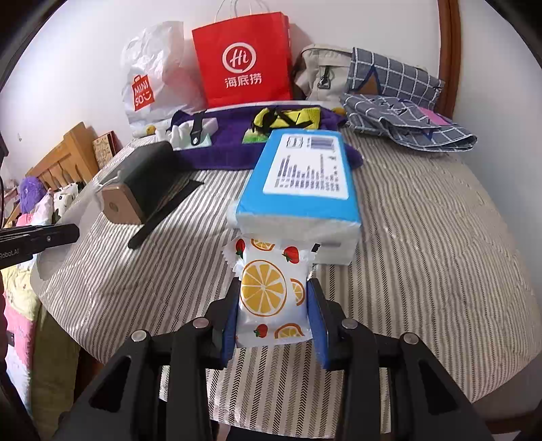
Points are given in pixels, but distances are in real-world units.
[request] How long would a straight line from pixel (402,257) to pixel (360,213) be?
[reply] roughly 6.8cm
[request] checking depth order, pixel (260,141) or pixel (328,131) nearer the camera?
[reply] Going with pixel (328,131).
[request] Guess how far pixel (402,257) is from the lens.
[reply] Its depth is about 17.3cm.
[request] What distance separates pixel (446,303) from the camera?
[reply] Somewhere near 13.6cm.
